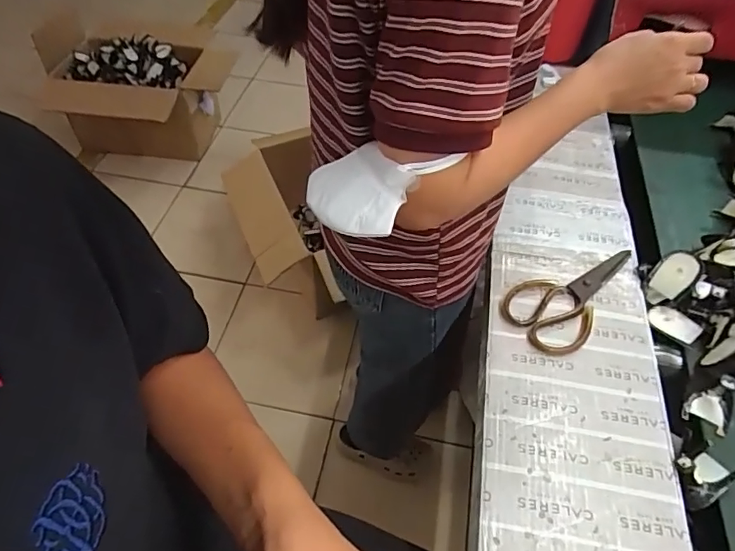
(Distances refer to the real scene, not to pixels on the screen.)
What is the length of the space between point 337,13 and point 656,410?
52.3 centimetres

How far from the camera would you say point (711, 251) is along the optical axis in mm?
692

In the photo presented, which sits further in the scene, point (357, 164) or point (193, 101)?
point (193, 101)

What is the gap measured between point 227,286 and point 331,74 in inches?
56.78

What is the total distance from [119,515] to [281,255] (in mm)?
1210

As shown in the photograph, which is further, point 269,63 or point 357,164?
point 269,63

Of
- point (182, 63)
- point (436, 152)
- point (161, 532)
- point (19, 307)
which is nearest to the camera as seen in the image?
point (19, 307)

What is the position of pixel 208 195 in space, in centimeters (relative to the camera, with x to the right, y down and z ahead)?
(-65.5, -32.9, 207.4)

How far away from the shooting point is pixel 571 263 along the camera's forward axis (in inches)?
27.11

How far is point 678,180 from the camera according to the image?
2.802 feet

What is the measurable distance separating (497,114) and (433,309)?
0.318 m

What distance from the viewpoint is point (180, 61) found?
2.134 m

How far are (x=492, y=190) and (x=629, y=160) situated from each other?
0.600 metres

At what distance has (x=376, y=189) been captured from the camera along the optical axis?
415 mm

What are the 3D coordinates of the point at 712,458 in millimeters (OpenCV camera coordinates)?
(372, 198, 544)

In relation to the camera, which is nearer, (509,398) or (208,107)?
(509,398)

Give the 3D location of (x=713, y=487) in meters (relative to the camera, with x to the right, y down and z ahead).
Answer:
(0.359, 0.220, 0.523)

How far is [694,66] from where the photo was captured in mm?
493

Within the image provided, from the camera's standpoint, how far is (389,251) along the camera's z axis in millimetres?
606

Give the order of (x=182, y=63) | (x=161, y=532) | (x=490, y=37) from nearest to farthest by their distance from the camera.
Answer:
(x=161, y=532) < (x=490, y=37) < (x=182, y=63)

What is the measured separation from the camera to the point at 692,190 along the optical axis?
0.841m

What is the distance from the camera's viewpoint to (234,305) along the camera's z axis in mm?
1790

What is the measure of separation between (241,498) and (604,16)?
1.096m
